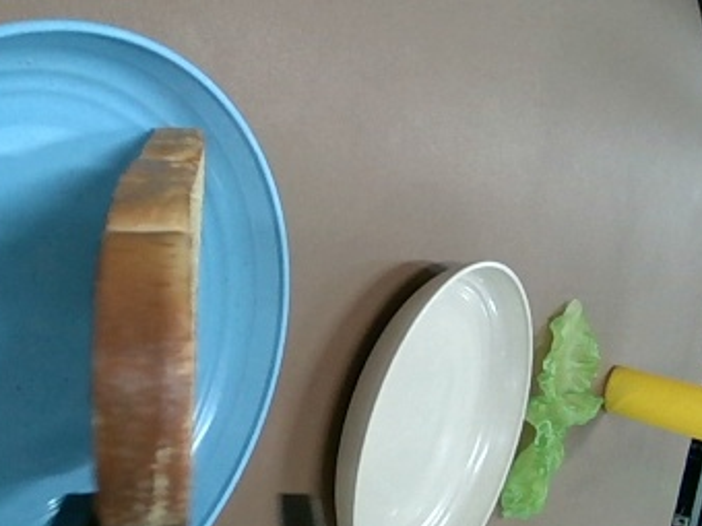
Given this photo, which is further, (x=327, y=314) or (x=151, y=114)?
(x=327, y=314)

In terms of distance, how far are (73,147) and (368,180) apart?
0.18m

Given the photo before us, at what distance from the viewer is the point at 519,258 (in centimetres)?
56.7

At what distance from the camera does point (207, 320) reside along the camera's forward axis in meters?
0.30

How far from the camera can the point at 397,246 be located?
42.7 cm

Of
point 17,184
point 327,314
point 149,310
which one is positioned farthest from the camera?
point 327,314

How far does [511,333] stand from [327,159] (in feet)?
0.71

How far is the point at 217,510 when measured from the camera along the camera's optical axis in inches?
12.01

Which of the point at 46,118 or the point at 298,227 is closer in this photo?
the point at 46,118

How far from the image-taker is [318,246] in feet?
1.21

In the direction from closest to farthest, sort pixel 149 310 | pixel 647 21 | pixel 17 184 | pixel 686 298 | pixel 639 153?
pixel 149 310 < pixel 17 184 < pixel 647 21 < pixel 639 153 < pixel 686 298

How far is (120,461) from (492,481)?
0.44m

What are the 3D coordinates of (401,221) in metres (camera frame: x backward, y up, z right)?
(-0.426, 0.022, 0.025)

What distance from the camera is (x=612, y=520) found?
3.107 ft

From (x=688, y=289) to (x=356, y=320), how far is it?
74.2 centimetres

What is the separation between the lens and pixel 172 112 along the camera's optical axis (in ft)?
0.85

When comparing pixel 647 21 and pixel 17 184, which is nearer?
pixel 17 184

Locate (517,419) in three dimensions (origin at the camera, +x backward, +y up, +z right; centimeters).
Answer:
(-55.1, -10.3, 10.8)

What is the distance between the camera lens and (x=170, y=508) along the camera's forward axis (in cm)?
14.2

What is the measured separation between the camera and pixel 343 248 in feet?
1.27

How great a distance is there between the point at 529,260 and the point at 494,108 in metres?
0.14

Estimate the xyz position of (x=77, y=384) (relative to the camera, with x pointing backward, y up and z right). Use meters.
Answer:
(-0.258, -0.041, -0.091)

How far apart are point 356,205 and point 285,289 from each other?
0.09 meters
